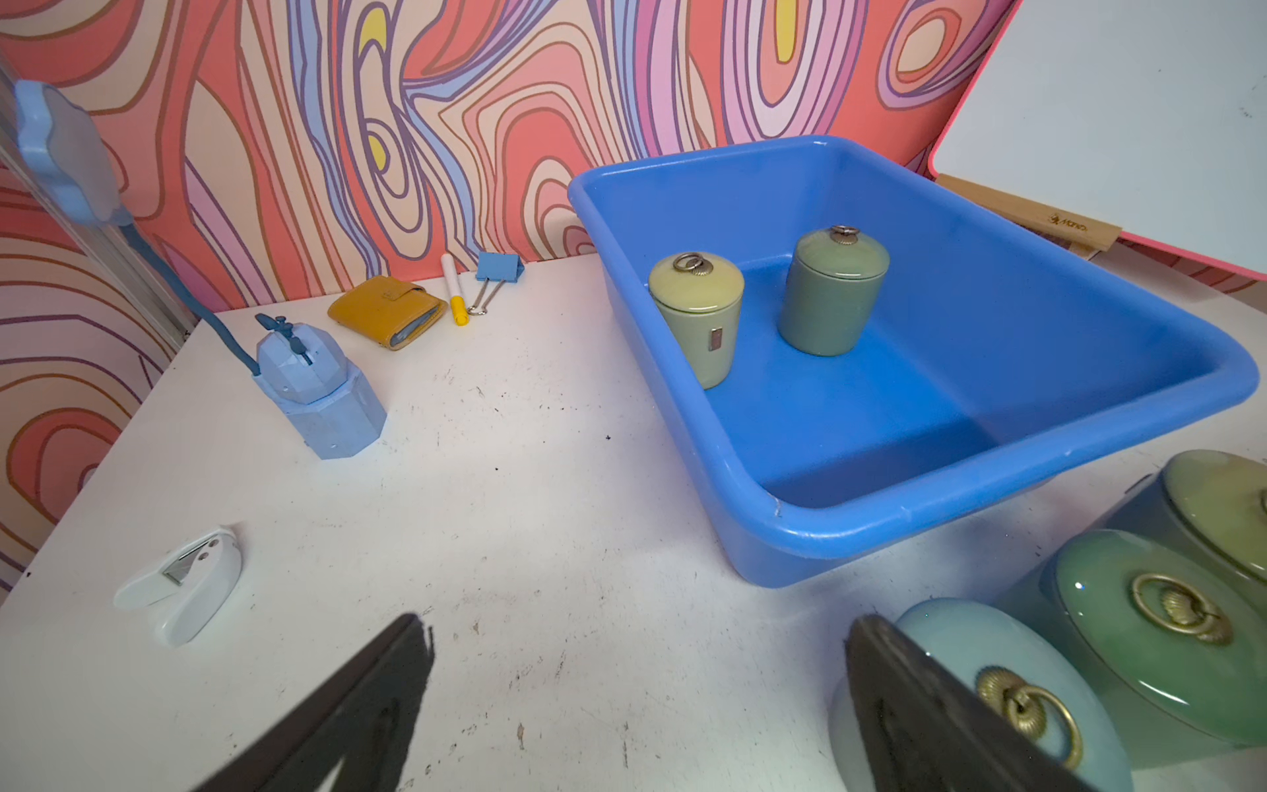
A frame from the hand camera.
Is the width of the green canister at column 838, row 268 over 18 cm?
no

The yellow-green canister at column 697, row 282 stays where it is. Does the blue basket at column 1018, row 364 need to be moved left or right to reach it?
left

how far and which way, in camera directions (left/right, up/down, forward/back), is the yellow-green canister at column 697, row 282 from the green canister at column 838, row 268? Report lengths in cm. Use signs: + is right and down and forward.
(-12.3, 1.7, -2.6)

